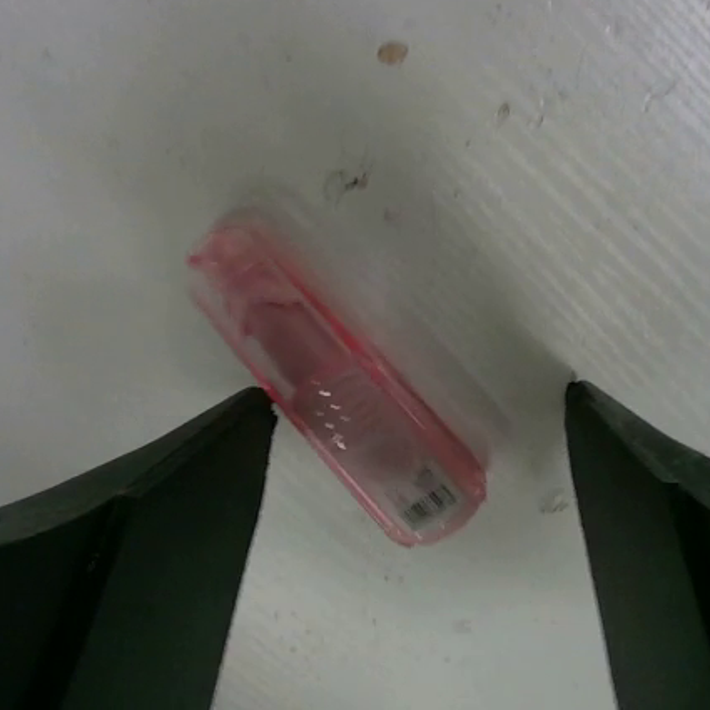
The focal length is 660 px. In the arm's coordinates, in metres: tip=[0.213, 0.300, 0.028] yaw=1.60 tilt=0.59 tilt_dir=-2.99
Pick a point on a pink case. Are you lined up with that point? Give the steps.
Pink case: pixel (329, 385)
Spot straight below the gripper: (417, 399)
Offset right in the image ≈ -0.019 m
Offset up in the image ≈ 0.006 m
Image right, in the arm's axes = (cos(yaw), sin(yaw)) = (cos(1.60), sin(1.60)) = (-0.029, 1.000)
Image up, in the arm's axes = (-sin(yaw), cos(yaw)) = (-1.000, -0.029)
Move = offset right × image right + offset up × image up = -0.019 × (-0.029, 1.000) + 0.006 × (-1.000, -0.029) = (-0.005, -0.019) m
New position = tip + move = (0.213, 0.300) + (-0.005, -0.019) = (0.208, 0.281) m
Distance to move = √((-0.005)² + (-0.019)²) = 0.01965 m
Lined up (within 0.02 m)? 0.01965 < 0.02, so yes
